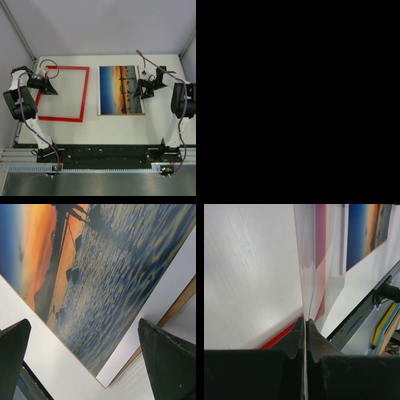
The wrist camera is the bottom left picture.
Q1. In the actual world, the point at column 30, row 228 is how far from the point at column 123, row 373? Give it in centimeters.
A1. 19.8 cm

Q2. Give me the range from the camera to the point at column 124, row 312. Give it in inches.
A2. 6.7 in

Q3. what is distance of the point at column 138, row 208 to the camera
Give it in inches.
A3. 5.0 in

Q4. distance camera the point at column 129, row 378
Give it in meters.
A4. 0.199 m

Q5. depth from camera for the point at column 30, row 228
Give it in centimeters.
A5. 20.9 cm

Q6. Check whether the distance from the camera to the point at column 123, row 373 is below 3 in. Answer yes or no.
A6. No

